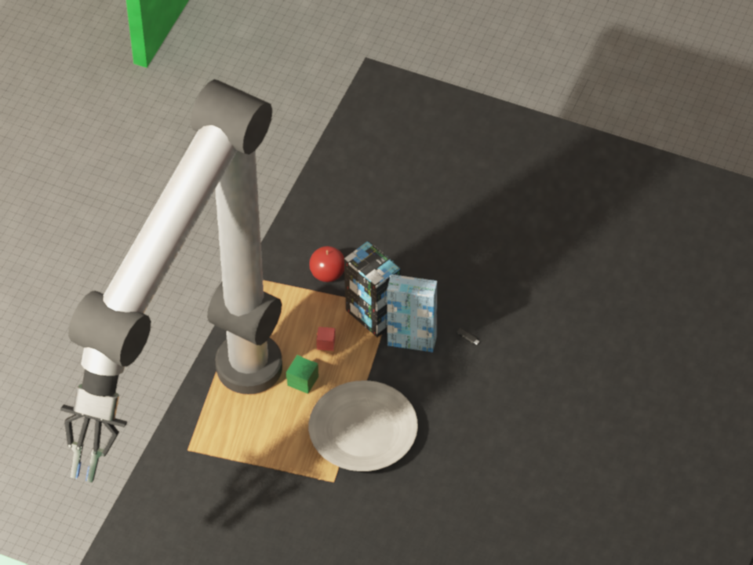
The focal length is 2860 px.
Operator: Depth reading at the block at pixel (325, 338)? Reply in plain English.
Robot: Estimated at 5.40 m.
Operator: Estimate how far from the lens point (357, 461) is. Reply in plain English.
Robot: 5.26 m.
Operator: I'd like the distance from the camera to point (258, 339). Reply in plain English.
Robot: I'd say 5.23 m.
